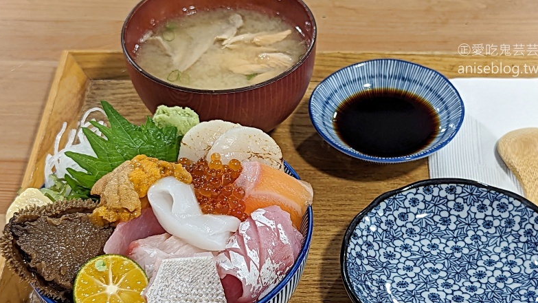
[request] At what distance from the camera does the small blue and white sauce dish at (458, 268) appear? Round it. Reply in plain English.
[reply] The z-distance from the camera to the small blue and white sauce dish at (458, 268) is 50 cm.
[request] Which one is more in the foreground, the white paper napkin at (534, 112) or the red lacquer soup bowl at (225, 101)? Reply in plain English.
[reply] Comparing the white paper napkin at (534, 112) and the red lacquer soup bowl at (225, 101), the smaller distance from the camera belongs to the red lacquer soup bowl.
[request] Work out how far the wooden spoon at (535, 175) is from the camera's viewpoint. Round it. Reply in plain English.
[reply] Seen from the camera, the wooden spoon at (535, 175) lies at a depth of 53 cm.
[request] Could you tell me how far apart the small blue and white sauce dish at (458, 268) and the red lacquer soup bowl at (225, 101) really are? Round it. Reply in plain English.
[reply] The segment joining the small blue and white sauce dish at (458, 268) and the red lacquer soup bowl at (225, 101) has a length of 16 cm.
